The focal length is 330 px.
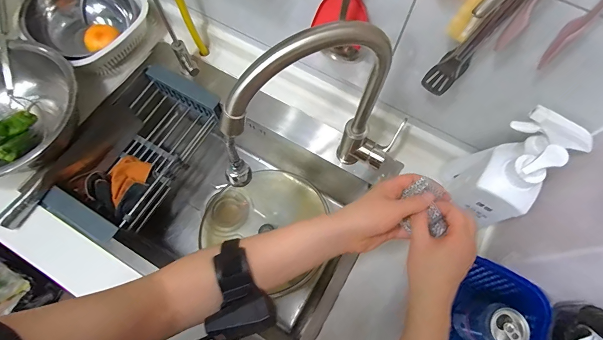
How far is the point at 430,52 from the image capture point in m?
0.49

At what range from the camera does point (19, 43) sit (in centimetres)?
63.6

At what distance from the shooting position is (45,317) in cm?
25.6

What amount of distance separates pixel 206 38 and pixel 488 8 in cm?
61.4

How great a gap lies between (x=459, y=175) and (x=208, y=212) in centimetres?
56.5

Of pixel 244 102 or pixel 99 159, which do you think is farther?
pixel 99 159

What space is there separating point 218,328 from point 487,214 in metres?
0.43

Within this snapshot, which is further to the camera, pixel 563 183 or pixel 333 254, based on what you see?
pixel 563 183

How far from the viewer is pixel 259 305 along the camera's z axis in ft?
1.07

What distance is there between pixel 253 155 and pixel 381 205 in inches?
21.74

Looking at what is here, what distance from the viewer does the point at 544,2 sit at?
361mm

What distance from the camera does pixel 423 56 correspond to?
50.1 centimetres

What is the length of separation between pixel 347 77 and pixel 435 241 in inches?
17.74

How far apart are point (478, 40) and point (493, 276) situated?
14.09 inches

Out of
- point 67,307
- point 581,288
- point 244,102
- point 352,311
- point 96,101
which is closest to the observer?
point 67,307

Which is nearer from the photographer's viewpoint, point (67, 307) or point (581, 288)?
point (67, 307)

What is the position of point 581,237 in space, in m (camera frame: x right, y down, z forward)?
(0.334, 0.080, 0.389)

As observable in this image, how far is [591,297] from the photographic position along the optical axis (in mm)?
447

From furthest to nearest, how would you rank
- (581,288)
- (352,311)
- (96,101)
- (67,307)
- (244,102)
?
(96,101) > (352,311) > (581,288) > (244,102) > (67,307)

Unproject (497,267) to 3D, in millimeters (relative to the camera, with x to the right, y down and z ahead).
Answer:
(303, 151, 506)

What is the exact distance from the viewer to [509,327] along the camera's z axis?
1.513ft

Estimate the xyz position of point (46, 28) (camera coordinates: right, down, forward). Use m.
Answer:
(-0.555, -0.306, 0.709)

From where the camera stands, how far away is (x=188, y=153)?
76.0 cm
